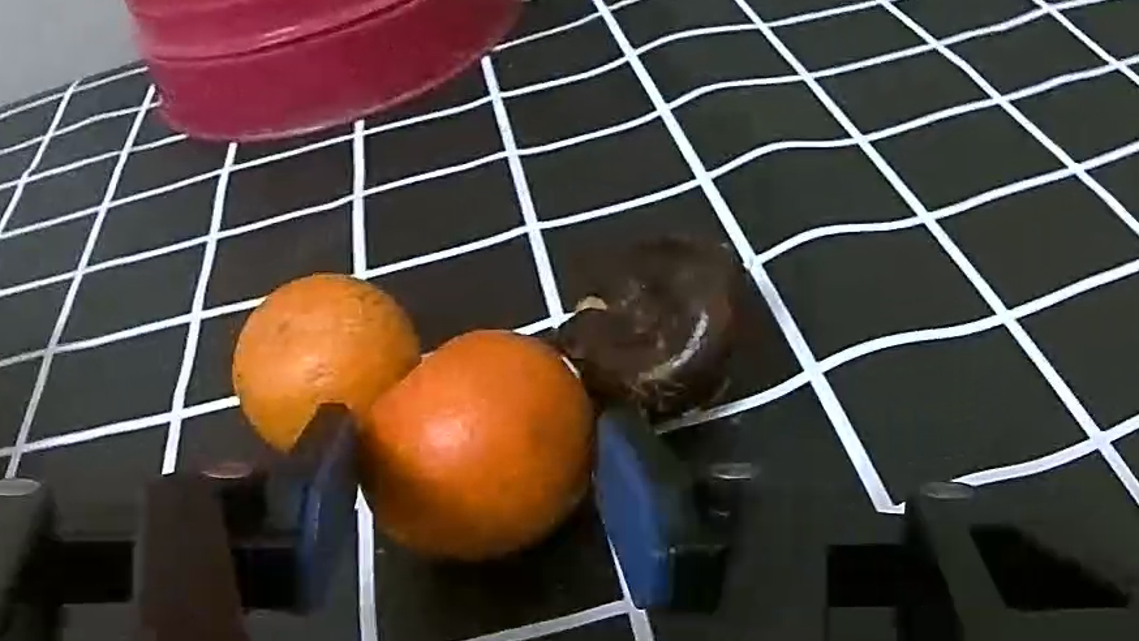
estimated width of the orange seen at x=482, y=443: 40 millimetres
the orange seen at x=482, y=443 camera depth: 145 millimetres
